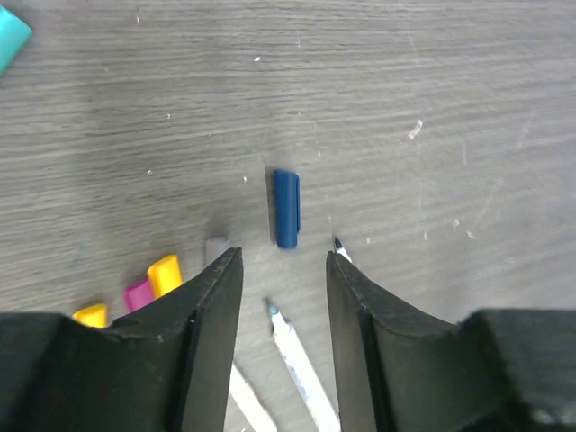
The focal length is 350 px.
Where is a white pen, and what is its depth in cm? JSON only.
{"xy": [289, 344], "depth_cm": 20.2}
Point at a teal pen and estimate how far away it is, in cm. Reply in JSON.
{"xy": [14, 31], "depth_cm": 12.9}
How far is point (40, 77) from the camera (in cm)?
14.2
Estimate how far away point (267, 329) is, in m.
0.203
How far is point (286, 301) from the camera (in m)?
0.204
